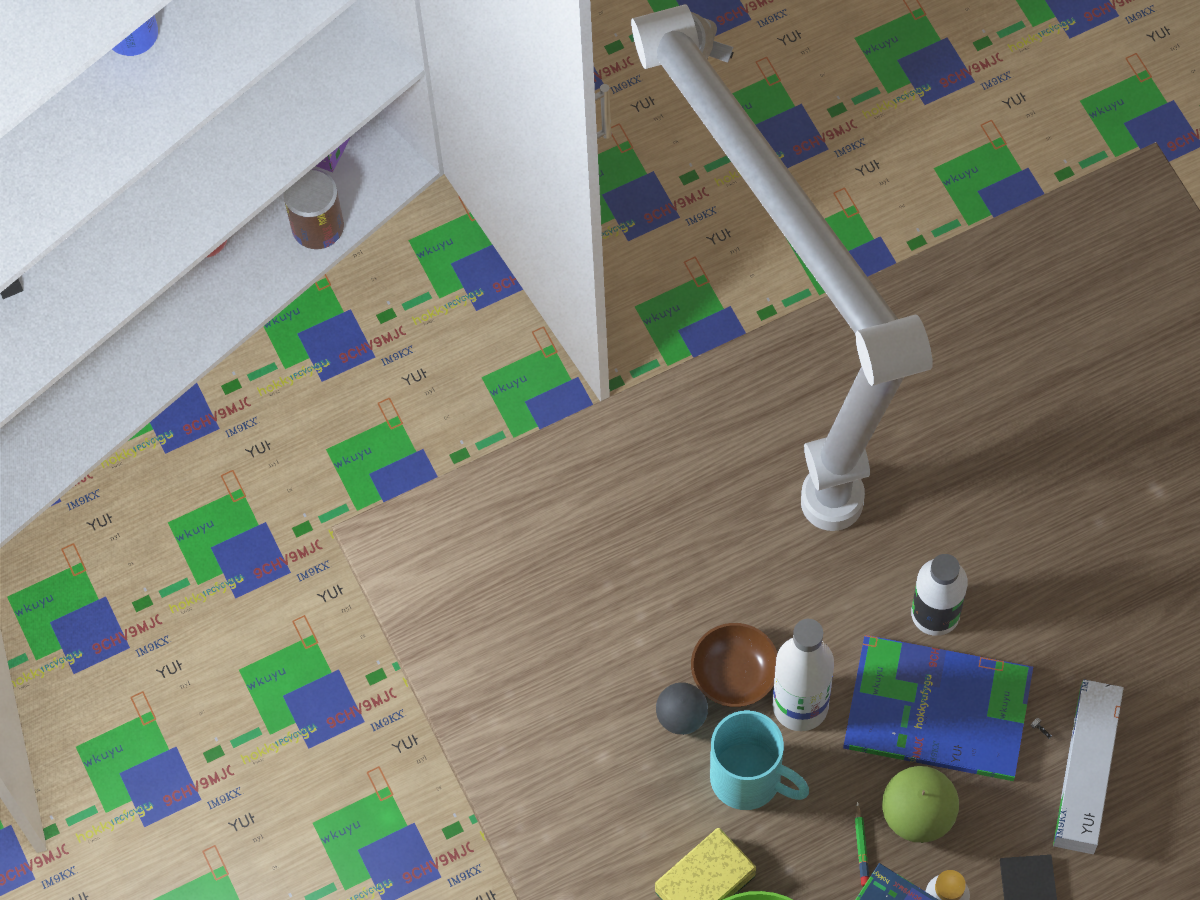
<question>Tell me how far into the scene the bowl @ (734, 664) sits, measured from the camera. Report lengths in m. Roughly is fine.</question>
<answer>3.6</answer>
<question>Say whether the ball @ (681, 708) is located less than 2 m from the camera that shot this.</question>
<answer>no</answer>
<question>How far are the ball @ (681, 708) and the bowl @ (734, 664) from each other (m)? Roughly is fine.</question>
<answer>0.1</answer>
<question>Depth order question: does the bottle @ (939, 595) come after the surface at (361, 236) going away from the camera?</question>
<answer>no</answer>
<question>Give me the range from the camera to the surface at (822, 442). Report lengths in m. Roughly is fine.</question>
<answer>3.5</answer>
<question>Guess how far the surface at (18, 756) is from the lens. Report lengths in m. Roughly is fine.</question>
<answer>4.3</answer>
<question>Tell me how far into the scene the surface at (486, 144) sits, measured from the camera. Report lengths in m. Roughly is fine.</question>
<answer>4.3</answer>
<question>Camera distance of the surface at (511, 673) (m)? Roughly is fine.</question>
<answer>3.6</answer>
